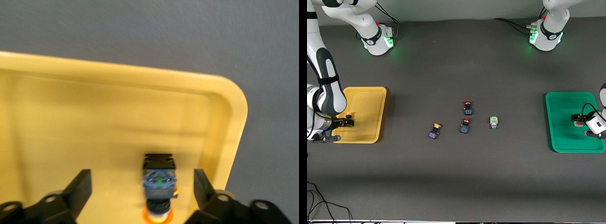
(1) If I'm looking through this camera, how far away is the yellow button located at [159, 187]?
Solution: 189 millimeters.
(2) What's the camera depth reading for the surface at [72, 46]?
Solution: 172 millimeters.
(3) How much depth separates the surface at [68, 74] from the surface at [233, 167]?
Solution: 61 millimeters.
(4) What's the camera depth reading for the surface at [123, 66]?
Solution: 157 millimeters.
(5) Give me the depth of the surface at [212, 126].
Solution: 197 millimeters.
